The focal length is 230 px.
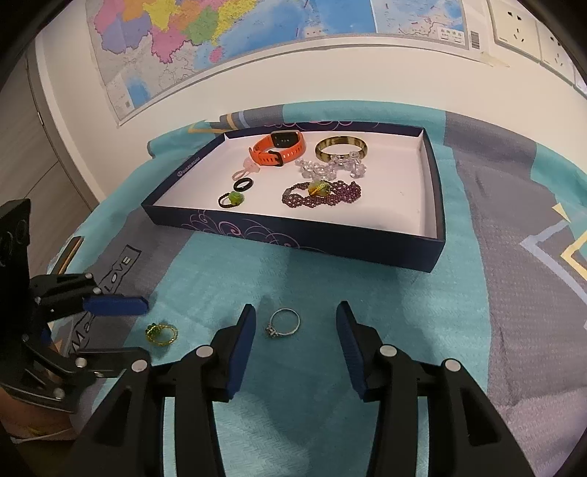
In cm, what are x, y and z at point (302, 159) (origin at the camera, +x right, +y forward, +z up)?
(0.9, 24.9, 11.1)

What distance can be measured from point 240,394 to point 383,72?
15.36 inches

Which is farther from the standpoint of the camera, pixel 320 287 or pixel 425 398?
pixel 320 287

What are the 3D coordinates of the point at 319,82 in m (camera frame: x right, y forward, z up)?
(0.038, 0.274, 0.266)

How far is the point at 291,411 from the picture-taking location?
96 mm

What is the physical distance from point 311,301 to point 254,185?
0.152 meters

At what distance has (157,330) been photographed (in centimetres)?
14.1

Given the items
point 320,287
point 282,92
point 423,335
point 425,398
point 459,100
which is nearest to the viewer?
point 425,398

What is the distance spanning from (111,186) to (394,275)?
1.312 m

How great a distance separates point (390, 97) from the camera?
250 millimetres

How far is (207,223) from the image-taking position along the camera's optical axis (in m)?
0.187

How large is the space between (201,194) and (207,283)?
0.446ft

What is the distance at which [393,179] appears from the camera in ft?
0.642

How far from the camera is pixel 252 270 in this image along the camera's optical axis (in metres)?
0.163

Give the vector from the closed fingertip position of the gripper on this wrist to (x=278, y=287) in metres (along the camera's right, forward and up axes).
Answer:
(-0.012, 0.019, 0.014)

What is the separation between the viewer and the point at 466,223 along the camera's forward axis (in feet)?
0.481

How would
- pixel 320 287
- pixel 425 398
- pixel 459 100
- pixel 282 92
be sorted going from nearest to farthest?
pixel 425 398, pixel 320 287, pixel 459 100, pixel 282 92

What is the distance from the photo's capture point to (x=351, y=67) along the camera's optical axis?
237mm

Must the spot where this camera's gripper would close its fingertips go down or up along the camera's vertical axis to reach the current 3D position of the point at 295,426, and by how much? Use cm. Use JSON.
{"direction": "down", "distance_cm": 5.2}

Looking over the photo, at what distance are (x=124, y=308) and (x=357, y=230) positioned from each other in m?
0.182

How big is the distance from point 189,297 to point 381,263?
142 millimetres

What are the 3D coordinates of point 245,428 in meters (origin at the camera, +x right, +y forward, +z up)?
(-0.027, 0.092, -0.094)

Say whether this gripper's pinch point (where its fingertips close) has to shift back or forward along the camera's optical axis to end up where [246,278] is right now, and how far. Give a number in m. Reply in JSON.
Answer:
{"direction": "forward", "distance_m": 0.030}

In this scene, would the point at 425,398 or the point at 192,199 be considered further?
the point at 192,199

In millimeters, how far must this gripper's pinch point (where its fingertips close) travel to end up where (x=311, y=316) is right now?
9

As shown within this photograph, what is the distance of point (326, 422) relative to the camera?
89 mm

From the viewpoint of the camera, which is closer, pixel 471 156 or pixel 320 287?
pixel 320 287
